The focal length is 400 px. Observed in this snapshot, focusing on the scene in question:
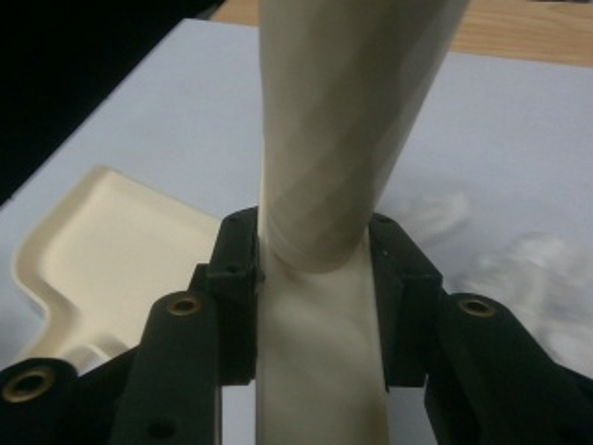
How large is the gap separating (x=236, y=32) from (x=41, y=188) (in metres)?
0.225

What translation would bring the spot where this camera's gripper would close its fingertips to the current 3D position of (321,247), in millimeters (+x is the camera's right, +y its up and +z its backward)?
(5, 1, 32)

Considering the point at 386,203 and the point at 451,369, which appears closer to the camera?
the point at 451,369

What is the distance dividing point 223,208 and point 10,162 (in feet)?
0.851

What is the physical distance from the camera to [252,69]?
0.342 m

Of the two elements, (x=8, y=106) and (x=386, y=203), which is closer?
(x=386, y=203)

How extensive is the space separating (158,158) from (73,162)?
86 mm

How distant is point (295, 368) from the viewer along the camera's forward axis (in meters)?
0.077

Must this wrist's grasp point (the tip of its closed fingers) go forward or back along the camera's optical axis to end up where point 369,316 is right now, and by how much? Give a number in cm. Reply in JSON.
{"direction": "back", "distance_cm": 2.9}

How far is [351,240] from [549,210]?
183 millimetres

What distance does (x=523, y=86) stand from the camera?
0.268 meters

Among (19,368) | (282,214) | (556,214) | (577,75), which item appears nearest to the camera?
(19,368)

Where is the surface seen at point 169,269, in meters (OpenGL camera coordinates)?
(-0.080, -0.030, -0.248)

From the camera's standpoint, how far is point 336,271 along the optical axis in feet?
0.293

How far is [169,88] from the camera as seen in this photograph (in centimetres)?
35.6

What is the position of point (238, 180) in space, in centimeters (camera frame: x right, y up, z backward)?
(-4.1, 2.9, -27.8)

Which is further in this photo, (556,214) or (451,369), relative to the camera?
(556,214)

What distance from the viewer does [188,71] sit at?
1.192ft

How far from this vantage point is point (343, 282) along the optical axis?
0.289 ft

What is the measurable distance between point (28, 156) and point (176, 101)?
7.00 inches

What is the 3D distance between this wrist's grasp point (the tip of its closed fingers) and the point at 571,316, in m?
0.150

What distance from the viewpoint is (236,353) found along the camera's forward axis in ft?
0.257

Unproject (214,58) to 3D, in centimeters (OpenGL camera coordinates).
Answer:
(-7.6, 15.1, -36.4)

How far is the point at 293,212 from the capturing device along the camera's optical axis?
2.89 inches

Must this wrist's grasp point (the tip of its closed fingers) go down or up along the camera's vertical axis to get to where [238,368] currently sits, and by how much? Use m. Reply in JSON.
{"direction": "down", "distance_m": 0.022}

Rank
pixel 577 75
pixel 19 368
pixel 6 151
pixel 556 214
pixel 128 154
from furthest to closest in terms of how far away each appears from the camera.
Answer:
pixel 6 151 > pixel 128 154 > pixel 577 75 > pixel 556 214 > pixel 19 368
